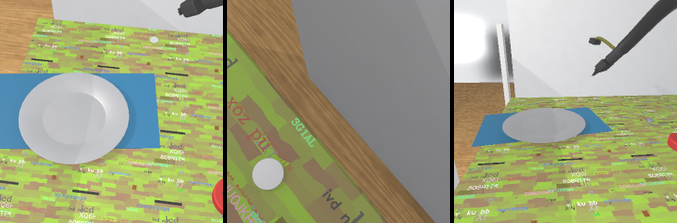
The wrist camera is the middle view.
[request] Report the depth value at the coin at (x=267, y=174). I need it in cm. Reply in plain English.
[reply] Along the camera's viewing axis, the coin at (x=267, y=174) is 24.6 centimeters out.
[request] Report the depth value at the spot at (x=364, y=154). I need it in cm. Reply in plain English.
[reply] Along the camera's viewing axis, the spot at (x=364, y=154) is 104.7 centimeters out.
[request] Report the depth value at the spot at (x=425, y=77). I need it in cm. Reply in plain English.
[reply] Along the camera's viewing axis, the spot at (x=425, y=77) is 44.9 centimeters out.
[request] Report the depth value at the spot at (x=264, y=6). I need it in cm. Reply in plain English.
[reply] Along the camera's viewing axis, the spot at (x=264, y=6) is 120.7 centimeters out.
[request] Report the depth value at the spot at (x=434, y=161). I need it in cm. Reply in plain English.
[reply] Along the camera's viewing axis, the spot at (x=434, y=161) is 63.8 centimeters out.
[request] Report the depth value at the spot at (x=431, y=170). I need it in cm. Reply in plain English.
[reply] Along the camera's viewing axis, the spot at (x=431, y=170) is 69.2 centimeters out.
